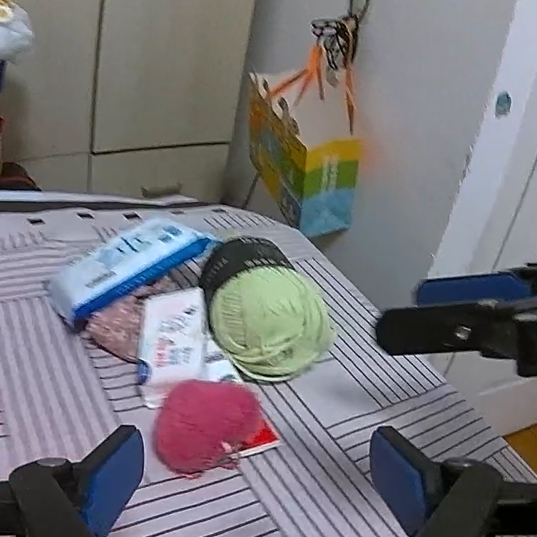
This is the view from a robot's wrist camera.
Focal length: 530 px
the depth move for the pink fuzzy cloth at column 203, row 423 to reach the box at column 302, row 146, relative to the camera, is farther
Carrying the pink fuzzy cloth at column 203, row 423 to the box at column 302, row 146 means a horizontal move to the right in the frame.
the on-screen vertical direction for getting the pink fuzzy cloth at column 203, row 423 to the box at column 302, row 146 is up
